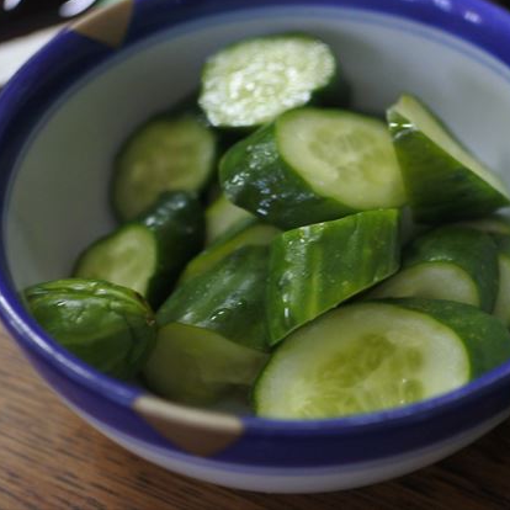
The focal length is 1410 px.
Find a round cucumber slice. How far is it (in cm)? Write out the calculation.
Location: (378, 359)
Edges: (255, 386), (506, 331)
Span in pixels = sqrt((506 - 255)^2 + (386 - 331)^2) = 257 px
True span ≈ 4.6 cm
Distance from the camera = focal length * true span / span in pixels = 1410 * 4.6 / 257 = 25.2 cm
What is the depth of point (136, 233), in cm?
28.9
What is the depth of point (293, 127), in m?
0.283
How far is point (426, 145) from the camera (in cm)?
27.4
